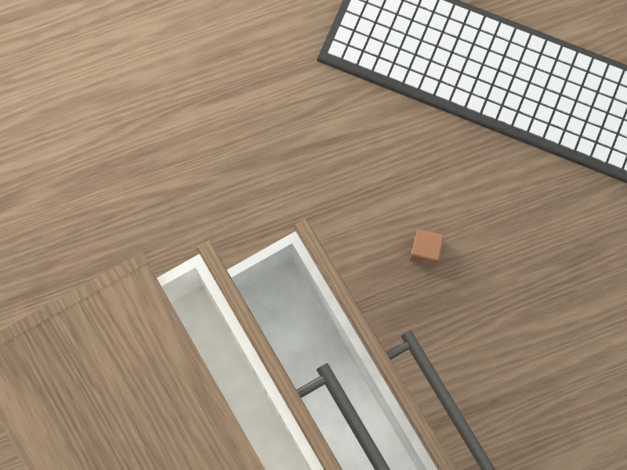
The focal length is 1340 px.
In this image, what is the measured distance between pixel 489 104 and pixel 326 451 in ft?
2.018

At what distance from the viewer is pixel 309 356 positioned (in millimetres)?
1255

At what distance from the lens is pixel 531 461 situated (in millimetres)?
1455

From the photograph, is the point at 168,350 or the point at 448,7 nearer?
the point at 168,350

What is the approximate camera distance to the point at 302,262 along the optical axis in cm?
121.0

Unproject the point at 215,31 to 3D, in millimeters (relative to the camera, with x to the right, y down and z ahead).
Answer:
(-114, -237, 1570)

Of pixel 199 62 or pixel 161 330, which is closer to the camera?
pixel 161 330

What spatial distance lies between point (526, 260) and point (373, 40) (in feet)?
1.009

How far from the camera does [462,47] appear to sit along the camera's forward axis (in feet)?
5.077

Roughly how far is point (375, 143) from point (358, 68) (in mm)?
89

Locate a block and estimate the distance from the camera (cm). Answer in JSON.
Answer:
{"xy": [426, 247], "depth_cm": 147.9}

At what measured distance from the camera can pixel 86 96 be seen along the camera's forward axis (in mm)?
1551

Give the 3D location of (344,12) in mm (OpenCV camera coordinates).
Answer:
(36, -259, 1561)

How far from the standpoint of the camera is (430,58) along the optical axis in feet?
5.077

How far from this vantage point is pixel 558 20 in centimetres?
157.3

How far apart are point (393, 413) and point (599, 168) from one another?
1.603 ft

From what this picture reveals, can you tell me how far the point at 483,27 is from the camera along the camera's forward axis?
5.096 feet
